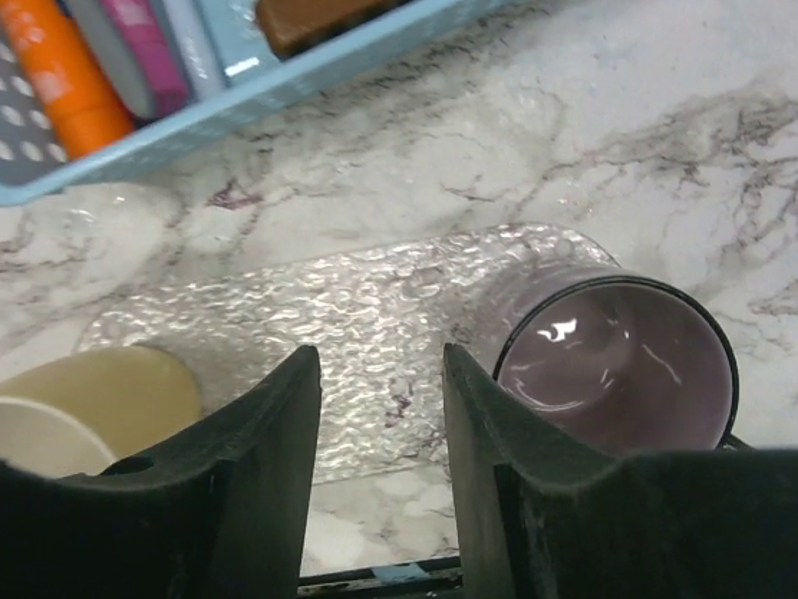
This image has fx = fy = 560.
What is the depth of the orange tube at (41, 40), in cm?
21.5
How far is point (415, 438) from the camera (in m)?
0.295
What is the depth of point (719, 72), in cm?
26.7
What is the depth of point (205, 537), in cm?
6.4
